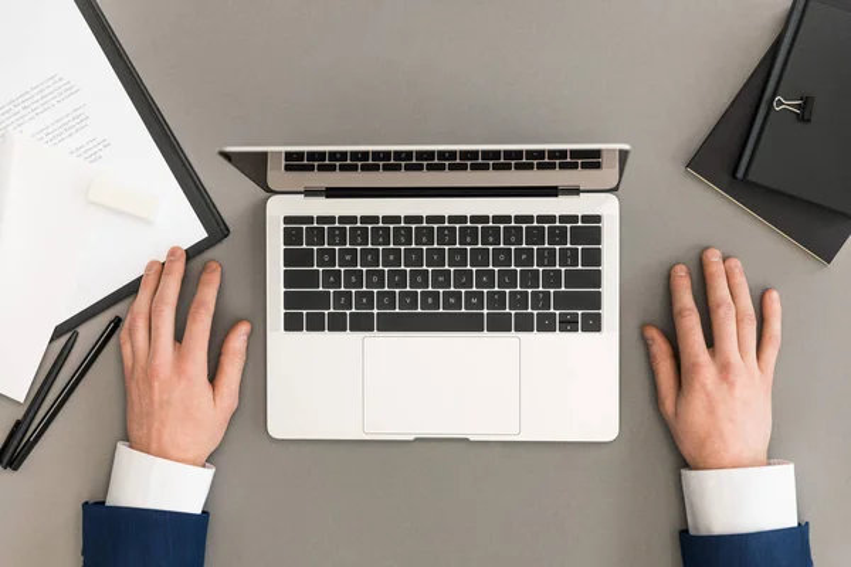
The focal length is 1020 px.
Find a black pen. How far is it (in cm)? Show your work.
Position in the image: (65, 393)
Endpoints: (13, 469), (119, 318)
Size in the image = √((119 − 13)² + (469 − 318)²) = 184 px
Actual size ≈ 16.5 cm
Depth = focal length × actual size / size in the image = 1020 × 16.5 / 184 = 91.5 cm
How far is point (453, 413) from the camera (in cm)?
87.5
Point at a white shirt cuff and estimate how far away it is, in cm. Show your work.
Position in the image: (741, 499)
Endpoints: (685, 505), (794, 495)
Size in the image = √((794 − 685)² + (505 − 495)²) = 109 px
Actual size ≈ 9.2 cm
Depth = focal length × actual size / size in the image = 1020 × 9.2 / 109 = 86.1 cm
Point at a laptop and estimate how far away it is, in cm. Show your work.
Position in the image: (440, 289)
Endpoints: (267, 278), (616, 304)
Size in the image = √((616 − 267)² + (304 − 278)²) = 350 px
Actual size ≈ 30.0 cm
Depth = focal length × actual size / size in the image = 1020 × 30.0 / 350 = 87.4 cm
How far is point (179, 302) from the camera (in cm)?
90.8
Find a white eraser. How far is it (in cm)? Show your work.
Position in the image: (124, 197)
Endpoints: (90, 186), (156, 211)
Size in the image = √((156 − 90)² + (211 − 186)²) = 71 px
Actual size ≈ 6.2 cm
Depth = focal length × actual size / size in the image = 1020 × 6.2 / 71 = 89.1 cm
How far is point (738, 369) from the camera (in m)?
0.86
